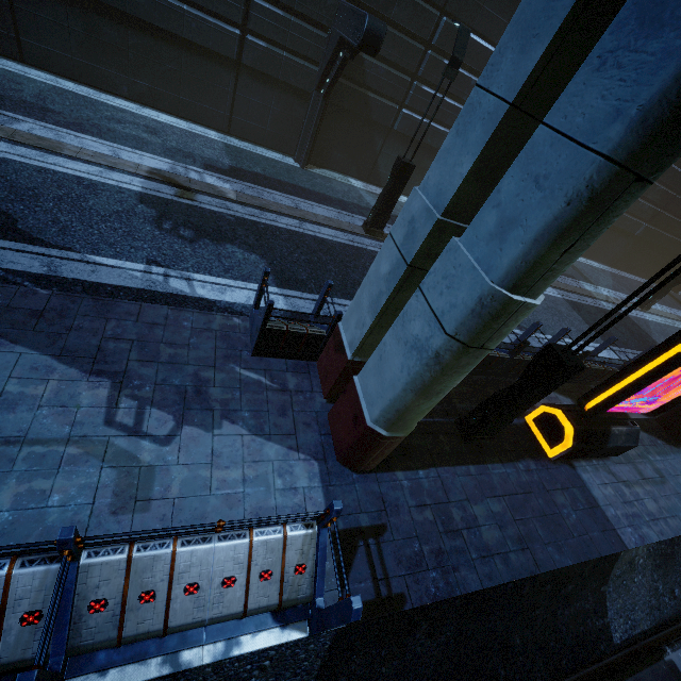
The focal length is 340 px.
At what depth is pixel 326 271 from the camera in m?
9.00

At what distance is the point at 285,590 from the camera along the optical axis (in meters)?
3.65

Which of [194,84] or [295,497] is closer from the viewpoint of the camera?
[295,497]

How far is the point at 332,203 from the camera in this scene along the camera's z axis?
12242 mm

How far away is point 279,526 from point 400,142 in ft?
49.9

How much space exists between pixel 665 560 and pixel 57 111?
731 inches

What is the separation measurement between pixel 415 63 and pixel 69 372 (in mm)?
14377

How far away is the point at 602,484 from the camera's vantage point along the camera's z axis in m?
7.48

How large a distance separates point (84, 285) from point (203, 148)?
25.2 feet

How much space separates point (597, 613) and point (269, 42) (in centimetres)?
1713

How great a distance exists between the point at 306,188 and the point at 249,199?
9.79ft

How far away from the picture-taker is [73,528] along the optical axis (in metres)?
2.65

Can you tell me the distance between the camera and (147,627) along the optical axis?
3.10m

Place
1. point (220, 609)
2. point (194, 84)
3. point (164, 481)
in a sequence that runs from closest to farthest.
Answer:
1. point (220, 609)
2. point (164, 481)
3. point (194, 84)

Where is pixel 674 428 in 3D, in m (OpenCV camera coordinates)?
(9.64, 2.54, 9.84)

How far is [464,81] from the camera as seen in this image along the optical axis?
1300 cm

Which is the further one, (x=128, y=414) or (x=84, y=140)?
(x=84, y=140)

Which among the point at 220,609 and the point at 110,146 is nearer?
the point at 220,609

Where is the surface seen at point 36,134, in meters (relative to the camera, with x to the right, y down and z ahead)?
(-7.35, -4.98, 8.23)

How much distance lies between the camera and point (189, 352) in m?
5.68

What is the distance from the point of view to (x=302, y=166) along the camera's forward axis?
1338 centimetres

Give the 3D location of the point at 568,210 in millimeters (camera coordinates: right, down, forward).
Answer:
(1699, -970, 2535)

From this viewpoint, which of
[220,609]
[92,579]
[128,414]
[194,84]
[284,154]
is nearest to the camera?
[92,579]
